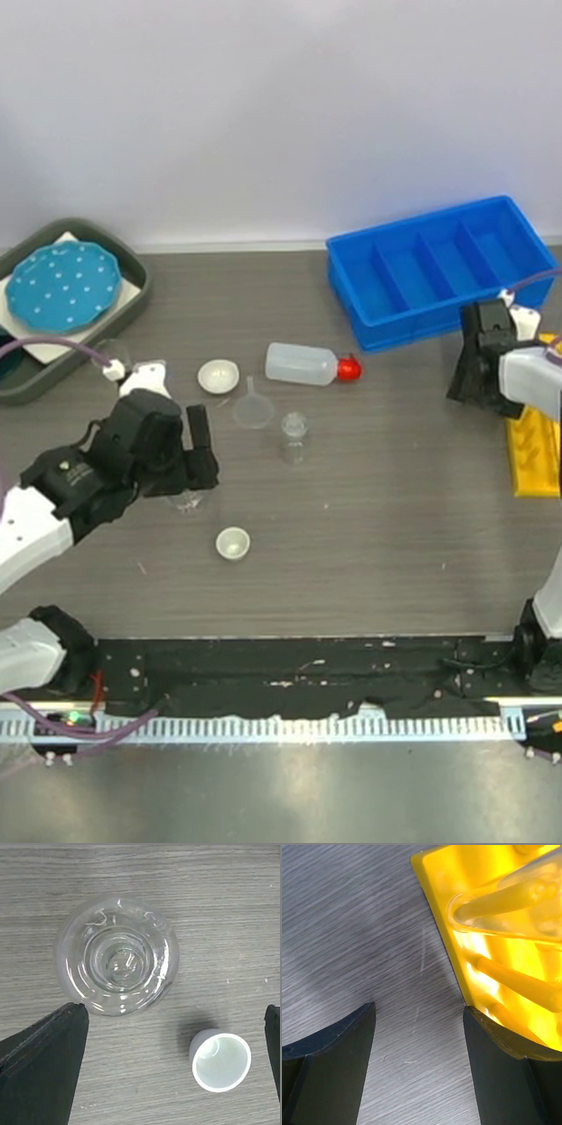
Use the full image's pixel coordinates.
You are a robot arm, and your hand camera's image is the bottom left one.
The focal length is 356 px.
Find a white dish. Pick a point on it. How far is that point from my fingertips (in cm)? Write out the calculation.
Where the fingertips would meet: at (175, 1012), depth ≈ 14.9 cm
White dish: at (220, 1061), depth ≈ 27.4 cm
Ahead = object depth - fingertip depth = 27.4 - 14.9 = 12.5 cm
Right of the fingertips ≈ 3.2 cm
Down from the fingertips ≈ 5.3 cm
Distance = √(ahead² + right² + down²) = √(12.5² + 3.2² + 5.3²) = 13.9 cm
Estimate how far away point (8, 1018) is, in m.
0.25
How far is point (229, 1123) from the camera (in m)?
0.31
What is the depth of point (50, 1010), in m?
0.26
